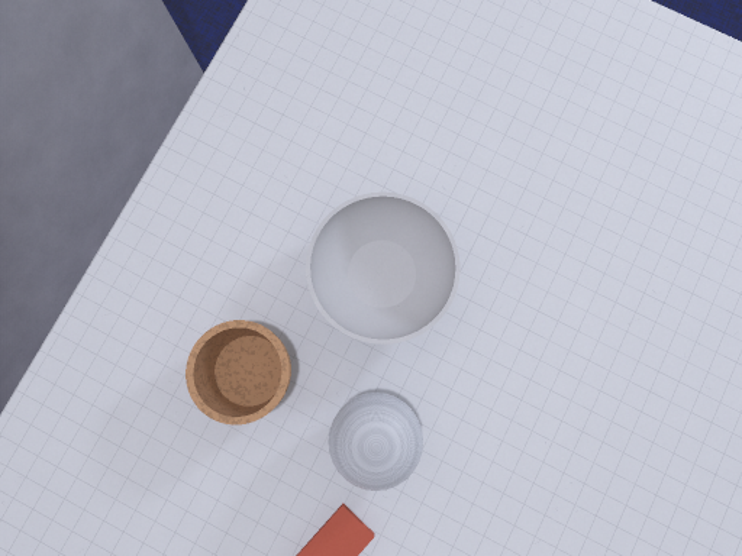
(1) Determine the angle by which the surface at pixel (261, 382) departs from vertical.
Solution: 90°
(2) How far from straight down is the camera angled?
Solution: 8°
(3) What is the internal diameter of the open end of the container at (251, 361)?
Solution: 53 mm
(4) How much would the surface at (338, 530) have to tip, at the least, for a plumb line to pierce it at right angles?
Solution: 0°
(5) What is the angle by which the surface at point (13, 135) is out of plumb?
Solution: 0°
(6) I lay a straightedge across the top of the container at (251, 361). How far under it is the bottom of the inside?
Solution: 34 mm
